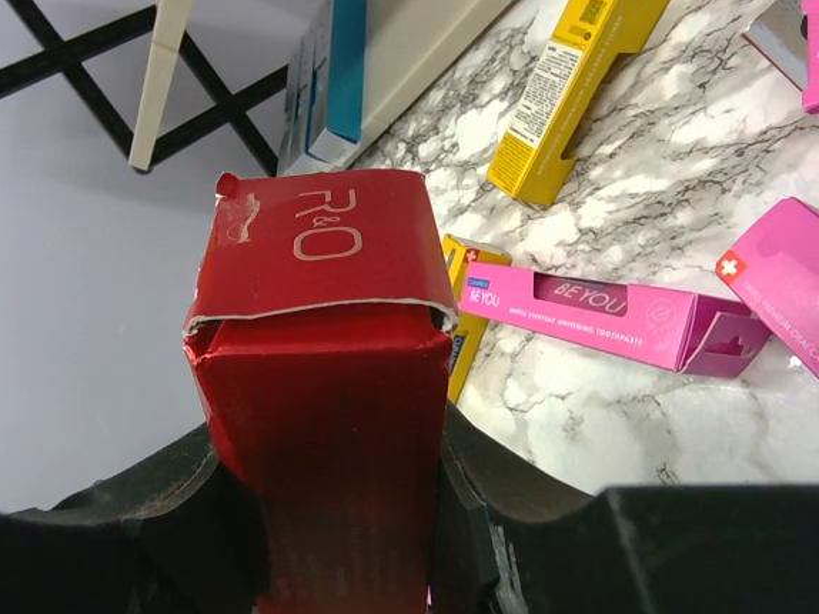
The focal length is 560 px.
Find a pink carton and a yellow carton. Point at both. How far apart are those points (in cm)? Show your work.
Pink carton: at (681, 331), depth ≈ 22.1 cm
Yellow carton: at (611, 14), depth ≈ 28.3 cm
Gap across the image ≈ 16.1 cm
Depth gap = 28.3 - 22.1 = 6.2 cm
Straight-line distance = √(gap across the image² + depth gap²) = √(16.1² + 6.2²) = 17.3 cm
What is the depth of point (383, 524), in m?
0.09
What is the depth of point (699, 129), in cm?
26.5
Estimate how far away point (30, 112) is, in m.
0.73
